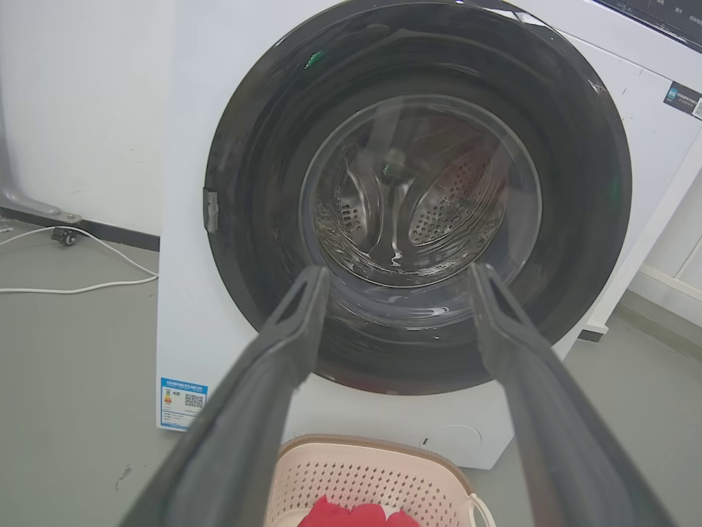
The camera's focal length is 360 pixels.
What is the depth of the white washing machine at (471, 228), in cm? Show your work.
Physical size ≈ 61.5 cm
Edges: (165, 216), (639, 235)
Apparent size = √((639 − 165)² + (235 − 216)²) = 474 px
Distance = focal length × physical size ÷ apparent size = 360 × 61.5 ÷ 474 = 46.7 cm
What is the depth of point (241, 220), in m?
0.410
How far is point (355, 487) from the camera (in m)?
0.564
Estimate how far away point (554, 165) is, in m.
0.413
